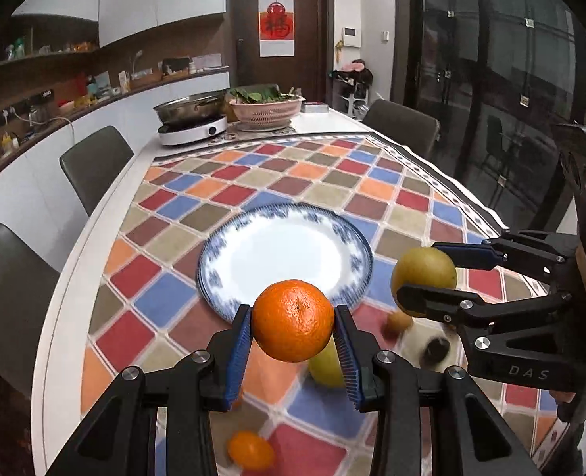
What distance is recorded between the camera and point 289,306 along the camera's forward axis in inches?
3.99

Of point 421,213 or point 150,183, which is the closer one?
point 421,213

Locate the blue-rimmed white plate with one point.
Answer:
(256, 293)

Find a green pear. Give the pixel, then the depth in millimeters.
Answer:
[327, 366], 172 millimeters

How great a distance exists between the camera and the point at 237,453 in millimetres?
124

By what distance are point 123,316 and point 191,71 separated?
2.027 m

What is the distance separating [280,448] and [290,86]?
2.547m

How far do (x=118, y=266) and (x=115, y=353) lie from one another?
0.494 ft

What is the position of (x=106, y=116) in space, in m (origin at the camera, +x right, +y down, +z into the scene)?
(-1.208, -0.808, 1.093)

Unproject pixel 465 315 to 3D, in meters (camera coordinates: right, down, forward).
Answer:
(0.088, 0.038, 0.096)

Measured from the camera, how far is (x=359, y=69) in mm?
1736

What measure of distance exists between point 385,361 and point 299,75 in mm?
2550

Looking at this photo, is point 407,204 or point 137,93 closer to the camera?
point 407,204

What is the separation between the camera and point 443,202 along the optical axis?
0.429 metres

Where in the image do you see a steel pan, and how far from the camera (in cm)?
(191, 110), 63.2 cm

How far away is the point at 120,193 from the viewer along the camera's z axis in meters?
0.484

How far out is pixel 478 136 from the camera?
41.24 inches

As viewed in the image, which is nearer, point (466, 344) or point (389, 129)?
point (466, 344)

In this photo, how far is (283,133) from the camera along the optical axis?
73.8 centimetres

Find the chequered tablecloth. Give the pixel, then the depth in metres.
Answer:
(200, 214), 0.397 metres

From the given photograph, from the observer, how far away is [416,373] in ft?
0.207
